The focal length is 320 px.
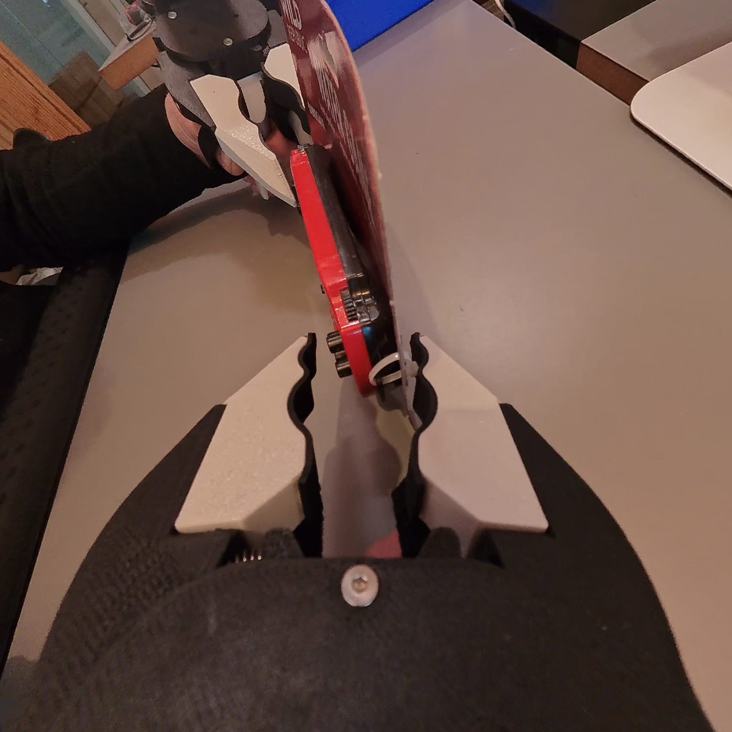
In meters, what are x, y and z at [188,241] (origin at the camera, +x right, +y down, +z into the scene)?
(-0.209, -0.147, 0.370)

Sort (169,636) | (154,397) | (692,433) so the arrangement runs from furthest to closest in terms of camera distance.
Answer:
(154,397) → (692,433) → (169,636)

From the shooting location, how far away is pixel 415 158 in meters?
0.278

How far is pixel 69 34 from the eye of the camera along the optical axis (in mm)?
2920

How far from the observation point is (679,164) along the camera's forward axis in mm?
183

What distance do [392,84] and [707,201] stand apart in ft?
1.063

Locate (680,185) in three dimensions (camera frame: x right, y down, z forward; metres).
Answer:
(0.175, -0.101, 0.177)

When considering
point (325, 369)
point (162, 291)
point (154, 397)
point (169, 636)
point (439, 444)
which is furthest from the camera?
point (162, 291)

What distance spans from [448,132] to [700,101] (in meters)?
0.160

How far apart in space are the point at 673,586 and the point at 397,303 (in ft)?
0.596

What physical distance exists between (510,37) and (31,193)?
0.511 m

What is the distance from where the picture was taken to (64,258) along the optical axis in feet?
1.294

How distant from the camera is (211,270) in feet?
1.060

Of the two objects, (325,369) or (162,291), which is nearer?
(325,369)

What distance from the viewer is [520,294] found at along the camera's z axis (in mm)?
185

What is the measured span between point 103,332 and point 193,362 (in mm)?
168

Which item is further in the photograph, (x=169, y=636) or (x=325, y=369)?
(x=325, y=369)

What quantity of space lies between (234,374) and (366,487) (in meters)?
0.140

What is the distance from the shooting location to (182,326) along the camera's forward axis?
0.981ft

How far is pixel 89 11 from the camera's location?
306.6 centimetres

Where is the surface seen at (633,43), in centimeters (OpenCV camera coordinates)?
(20.0, -24.1, 23.8)

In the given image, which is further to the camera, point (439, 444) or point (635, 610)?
point (439, 444)

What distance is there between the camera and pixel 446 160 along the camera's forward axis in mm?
261
